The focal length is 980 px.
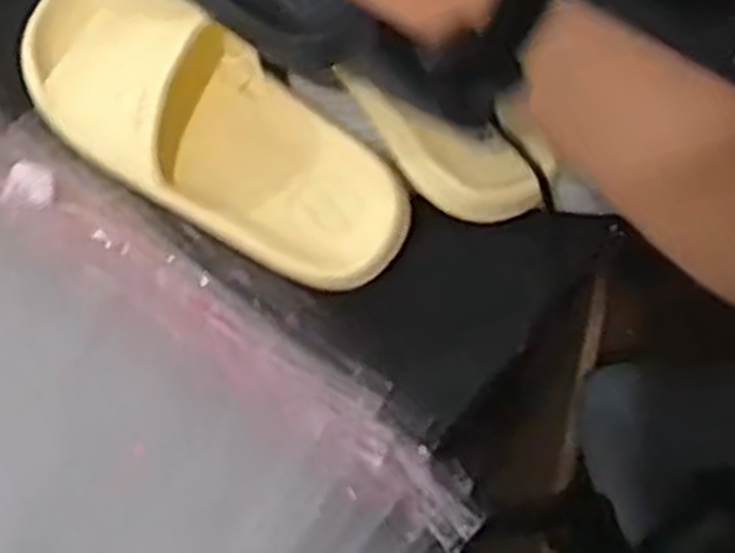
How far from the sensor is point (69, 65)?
21.44 inches

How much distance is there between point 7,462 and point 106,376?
6.2cm

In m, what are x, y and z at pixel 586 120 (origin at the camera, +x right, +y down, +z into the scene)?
(0.082, -0.061, 0.388)

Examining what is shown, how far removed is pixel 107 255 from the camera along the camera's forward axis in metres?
0.518

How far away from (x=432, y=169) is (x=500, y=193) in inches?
1.47

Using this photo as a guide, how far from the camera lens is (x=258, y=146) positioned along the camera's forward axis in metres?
0.561

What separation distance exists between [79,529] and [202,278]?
0.142m

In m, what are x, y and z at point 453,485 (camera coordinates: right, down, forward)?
(0.040, 0.102, 0.525)

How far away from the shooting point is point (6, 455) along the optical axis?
47.4 centimetres

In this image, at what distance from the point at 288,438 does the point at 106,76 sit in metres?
0.219

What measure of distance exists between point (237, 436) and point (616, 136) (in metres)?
0.231

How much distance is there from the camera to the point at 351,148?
54.6 cm

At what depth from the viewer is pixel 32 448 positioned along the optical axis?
47.9 centimetres

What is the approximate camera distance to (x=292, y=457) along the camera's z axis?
491mm

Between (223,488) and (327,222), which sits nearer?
(223,488)

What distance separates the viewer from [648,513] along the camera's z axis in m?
0.856

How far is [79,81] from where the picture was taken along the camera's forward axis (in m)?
0.538

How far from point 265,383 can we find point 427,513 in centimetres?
10.0

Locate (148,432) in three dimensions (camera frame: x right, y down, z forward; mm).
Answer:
(-110, 77, 493)
